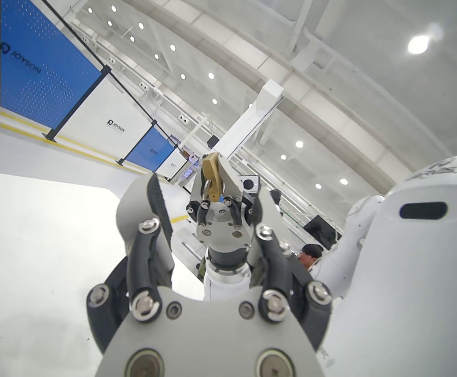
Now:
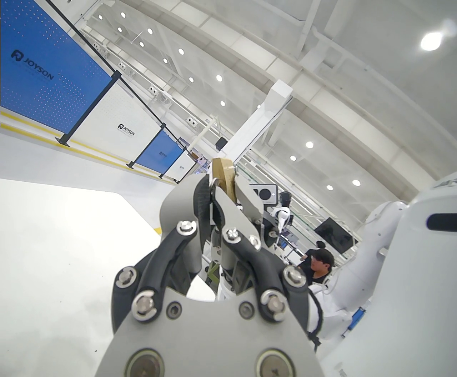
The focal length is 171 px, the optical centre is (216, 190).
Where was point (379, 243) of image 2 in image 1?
[359, 233]
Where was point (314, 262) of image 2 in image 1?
[303, 256]
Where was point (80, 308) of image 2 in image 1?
[72, 298]
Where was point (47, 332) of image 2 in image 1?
[39, 319]
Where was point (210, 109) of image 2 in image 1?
[202, 107]
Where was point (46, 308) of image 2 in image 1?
[38, 297]
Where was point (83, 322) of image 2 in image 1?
[75, 310]
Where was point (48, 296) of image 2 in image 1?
[39, 285]
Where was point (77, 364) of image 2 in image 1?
[69, 350]
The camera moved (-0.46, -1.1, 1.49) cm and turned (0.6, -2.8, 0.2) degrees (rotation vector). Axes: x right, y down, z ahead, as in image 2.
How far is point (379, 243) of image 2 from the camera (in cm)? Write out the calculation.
Same point in image 1: (359, 233)
Lens distortion: too large to triangulate
Depth ≈ 42.5 cm
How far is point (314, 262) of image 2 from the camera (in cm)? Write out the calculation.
Same point in image 1: (303, 256)
Lens distortion: small
With the camera's turn undone = (303, 256) rotated by (-0.6, 2.8, -0.2) degrees = (314, 260)
Disparity in y = 260 - 262 = -2 px, too small to triangulate
Depth ≈ 167.9 cm
